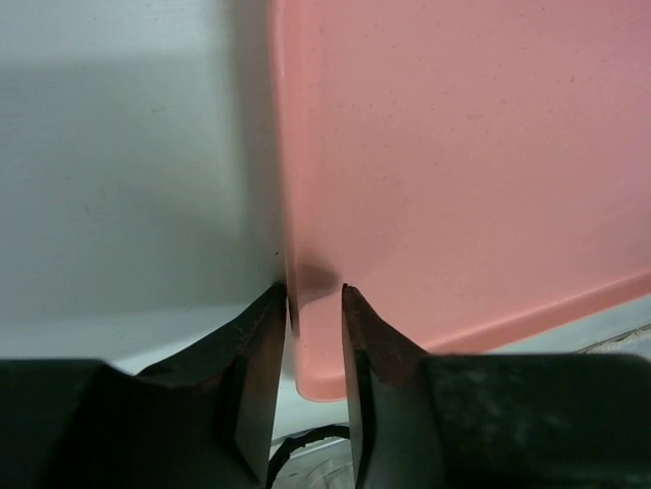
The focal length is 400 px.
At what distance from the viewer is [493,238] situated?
171mm

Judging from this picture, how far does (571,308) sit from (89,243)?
258 mm

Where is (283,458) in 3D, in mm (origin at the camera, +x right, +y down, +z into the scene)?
(-33, 151, 279)

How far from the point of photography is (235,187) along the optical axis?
0.373ft

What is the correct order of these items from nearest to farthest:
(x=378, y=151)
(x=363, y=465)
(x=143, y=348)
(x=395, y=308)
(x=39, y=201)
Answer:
1. (x=363, y=465)
2. (x=39, y=201)
3. (x=378, y=151)
4. (x=143, y=348)
5. (x=395, y=308)

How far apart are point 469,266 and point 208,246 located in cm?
11.6

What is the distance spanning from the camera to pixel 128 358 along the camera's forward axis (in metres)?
0.152

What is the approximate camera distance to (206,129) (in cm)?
9.9

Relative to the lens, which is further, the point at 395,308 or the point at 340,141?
the point at 395,308

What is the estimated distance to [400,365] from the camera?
76mm

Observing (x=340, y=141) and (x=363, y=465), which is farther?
(x=340, y=141)

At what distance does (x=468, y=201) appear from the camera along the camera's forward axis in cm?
14.9

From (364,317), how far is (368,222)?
0.137 feet

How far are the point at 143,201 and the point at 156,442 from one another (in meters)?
0.074

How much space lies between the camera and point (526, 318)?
0.238m

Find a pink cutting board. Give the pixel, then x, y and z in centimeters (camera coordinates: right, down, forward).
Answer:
(458,153), at (4.2, -3.0, 13.0)

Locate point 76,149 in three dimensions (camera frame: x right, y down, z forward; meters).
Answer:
(-0.059, -0.022, 0.092)

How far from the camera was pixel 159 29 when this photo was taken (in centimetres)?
8.1
